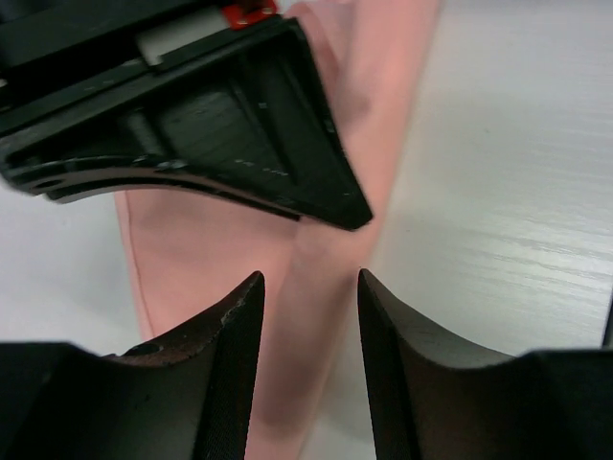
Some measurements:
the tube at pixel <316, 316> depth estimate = 7 inches
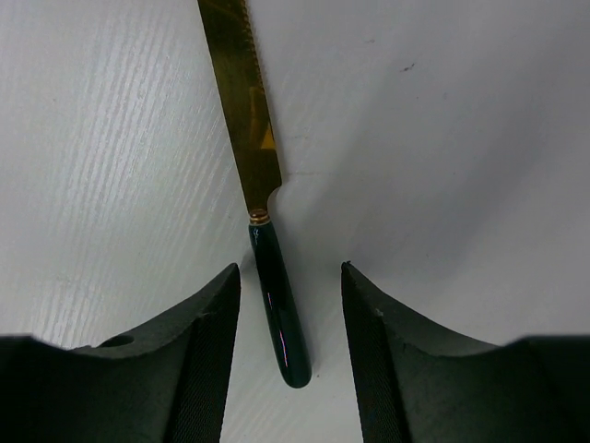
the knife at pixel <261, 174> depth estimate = 5 inches
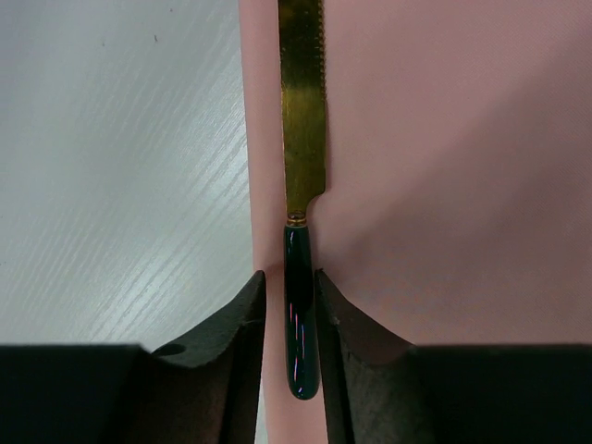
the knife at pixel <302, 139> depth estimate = 5 inches
